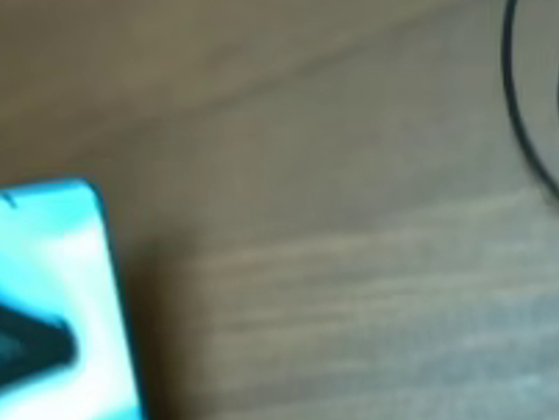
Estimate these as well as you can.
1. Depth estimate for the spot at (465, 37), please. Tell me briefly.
The camera sees the spot at (465, 37) at a depth of 18.9 inches.
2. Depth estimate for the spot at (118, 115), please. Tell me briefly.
The camera sees the spot at (118, 115) at a depth of 20.9 inches.
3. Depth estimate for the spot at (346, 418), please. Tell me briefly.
The camera sees the spot at (346, 418) at a depth of 17.4 inches.
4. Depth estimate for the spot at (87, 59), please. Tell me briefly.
The camera sees the spot at (87, 59) at a depth of 21.6 inches.
